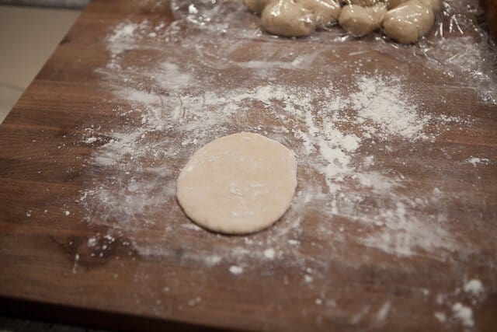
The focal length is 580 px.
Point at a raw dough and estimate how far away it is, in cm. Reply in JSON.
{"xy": [238, 183], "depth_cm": 59.1}
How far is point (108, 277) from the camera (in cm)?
53.9
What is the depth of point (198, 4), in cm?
80.2
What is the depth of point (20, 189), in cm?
61.1
